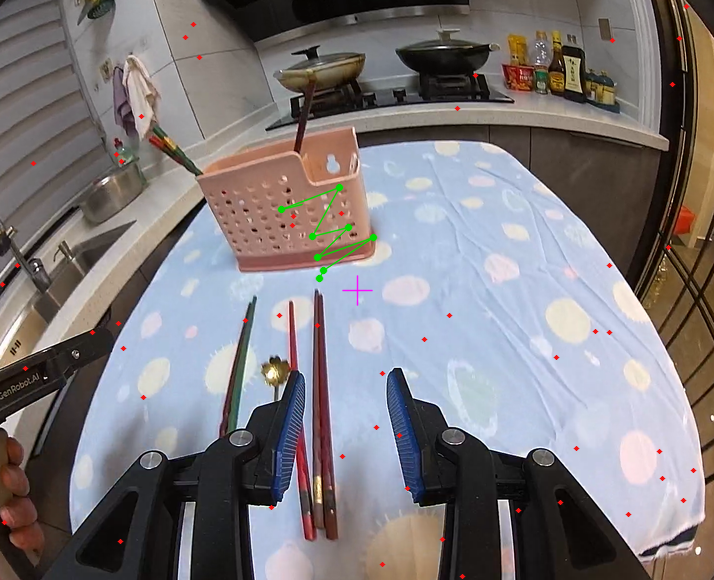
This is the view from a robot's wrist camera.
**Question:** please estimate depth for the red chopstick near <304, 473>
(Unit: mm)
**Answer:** 192 millimeters

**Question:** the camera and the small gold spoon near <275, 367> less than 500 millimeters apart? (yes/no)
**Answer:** Yes

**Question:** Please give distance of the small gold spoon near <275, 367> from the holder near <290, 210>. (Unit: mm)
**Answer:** 168 millimeters

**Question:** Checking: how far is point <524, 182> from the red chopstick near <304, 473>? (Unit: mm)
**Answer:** 523 millimeters

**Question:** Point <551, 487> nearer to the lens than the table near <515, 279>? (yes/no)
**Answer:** Yes

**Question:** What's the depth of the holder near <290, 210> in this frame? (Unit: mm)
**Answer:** 320 millimeters

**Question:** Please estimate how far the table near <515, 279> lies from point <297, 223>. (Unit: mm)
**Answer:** 247 millimeters

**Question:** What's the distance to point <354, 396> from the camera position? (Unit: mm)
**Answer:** 237 millimeters

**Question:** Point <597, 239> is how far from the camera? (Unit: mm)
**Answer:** 788 millimeters

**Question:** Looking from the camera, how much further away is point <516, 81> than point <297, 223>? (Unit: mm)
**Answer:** 487 millimeters

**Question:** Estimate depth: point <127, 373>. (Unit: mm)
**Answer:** 295 millimeters

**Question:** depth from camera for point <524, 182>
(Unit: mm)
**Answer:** 445 millimeters

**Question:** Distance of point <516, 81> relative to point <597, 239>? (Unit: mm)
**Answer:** 635 millimeters

